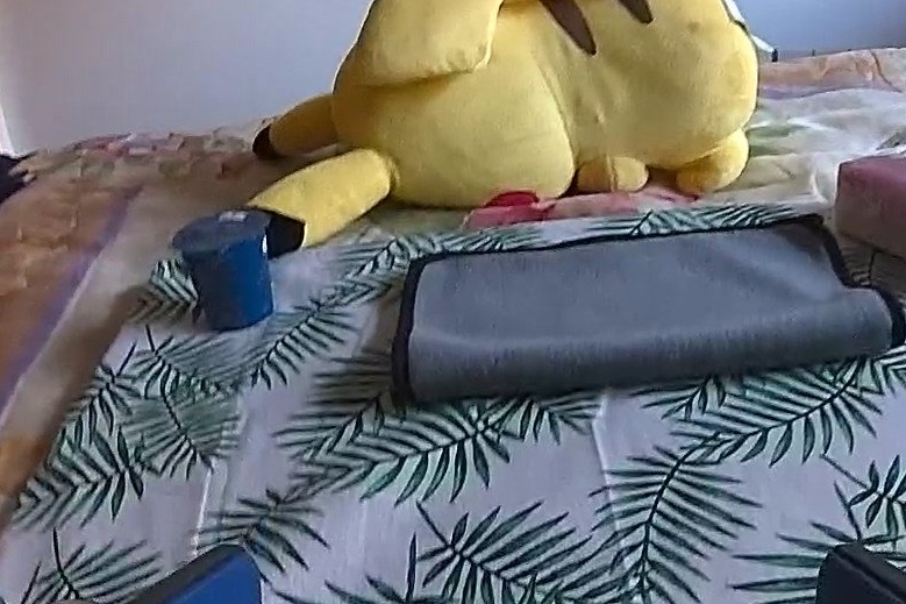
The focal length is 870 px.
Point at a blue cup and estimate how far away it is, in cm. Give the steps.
Position in the image: (229, 269)
Opposite edges: (219, 214), (227, 331)
Size in the image = √((227 − 219)² + (331 − 214)²) = 117 px
Real size ≈ 7.5 cm
Depth = focal length × real size ÷ size in the image = 870 × 7.5 ÷ 117 = 55.8 cm
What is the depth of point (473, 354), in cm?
44.5
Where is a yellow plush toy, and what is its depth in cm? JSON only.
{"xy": [549, 94], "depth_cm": 68.7}
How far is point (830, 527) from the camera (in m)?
0.35
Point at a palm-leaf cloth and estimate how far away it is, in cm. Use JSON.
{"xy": [537, 537], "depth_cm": 35.9}
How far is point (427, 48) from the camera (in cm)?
63.1
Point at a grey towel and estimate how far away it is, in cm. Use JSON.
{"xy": [642, 310], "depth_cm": 49.7}
